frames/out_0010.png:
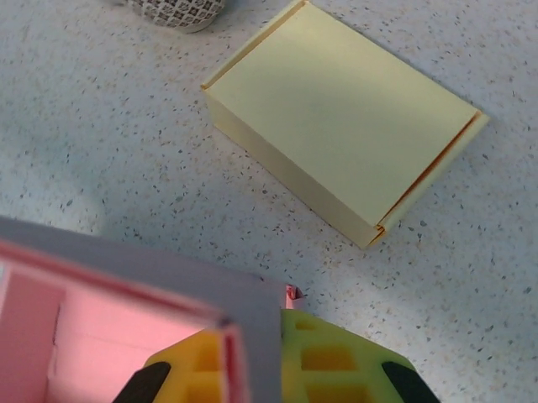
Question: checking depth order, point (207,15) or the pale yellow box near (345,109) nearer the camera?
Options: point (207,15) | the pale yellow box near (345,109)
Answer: the pale yellow box near (345,109)

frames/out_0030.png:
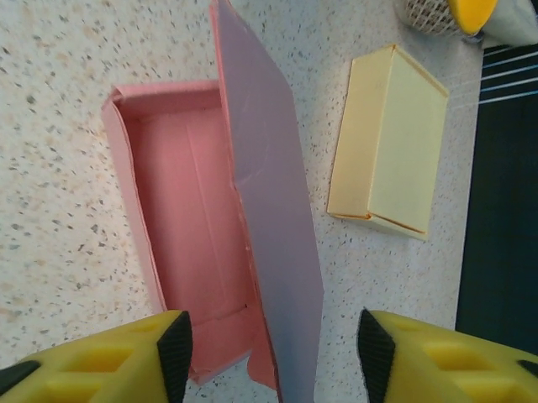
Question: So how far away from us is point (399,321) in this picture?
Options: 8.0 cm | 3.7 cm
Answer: 8.0 cm

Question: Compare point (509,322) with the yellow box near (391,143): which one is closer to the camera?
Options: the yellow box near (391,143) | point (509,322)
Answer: the yellow box near (391,143)

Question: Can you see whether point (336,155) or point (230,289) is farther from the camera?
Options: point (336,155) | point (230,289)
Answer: point (336,155)

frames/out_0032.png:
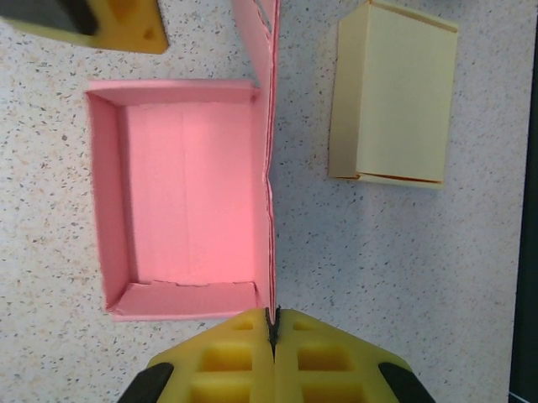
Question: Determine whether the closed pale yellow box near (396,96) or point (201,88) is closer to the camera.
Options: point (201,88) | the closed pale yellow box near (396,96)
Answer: point (201,88)

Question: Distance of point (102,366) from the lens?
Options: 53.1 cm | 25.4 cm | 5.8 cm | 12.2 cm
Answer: 25.4 cm

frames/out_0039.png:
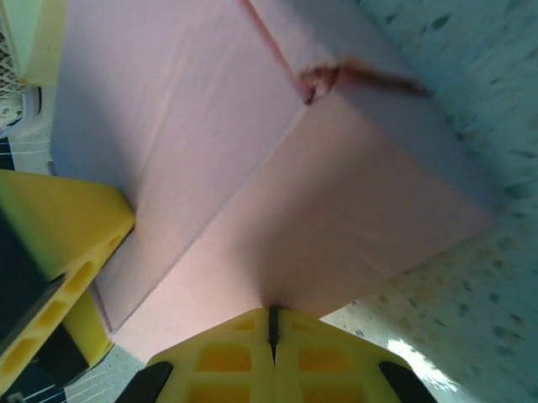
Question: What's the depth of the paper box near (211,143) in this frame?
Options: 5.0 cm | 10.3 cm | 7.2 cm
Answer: 7.2 cm

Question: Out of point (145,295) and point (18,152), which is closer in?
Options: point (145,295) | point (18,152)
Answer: point (145,295)

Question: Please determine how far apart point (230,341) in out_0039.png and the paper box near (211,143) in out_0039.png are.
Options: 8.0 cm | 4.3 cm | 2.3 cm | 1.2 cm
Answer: 4.3 cm

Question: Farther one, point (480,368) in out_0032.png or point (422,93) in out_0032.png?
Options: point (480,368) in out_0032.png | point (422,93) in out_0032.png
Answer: point (480,368) in out_0032.png

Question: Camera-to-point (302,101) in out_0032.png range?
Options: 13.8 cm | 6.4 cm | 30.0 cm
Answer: 30.0 cm

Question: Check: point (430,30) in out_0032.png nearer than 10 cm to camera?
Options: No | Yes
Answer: No

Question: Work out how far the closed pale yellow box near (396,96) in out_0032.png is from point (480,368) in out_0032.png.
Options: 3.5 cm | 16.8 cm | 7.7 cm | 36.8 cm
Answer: 36.8 cm

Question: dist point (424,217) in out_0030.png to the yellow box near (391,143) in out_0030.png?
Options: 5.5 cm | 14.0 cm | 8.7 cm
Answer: 8.7 cm

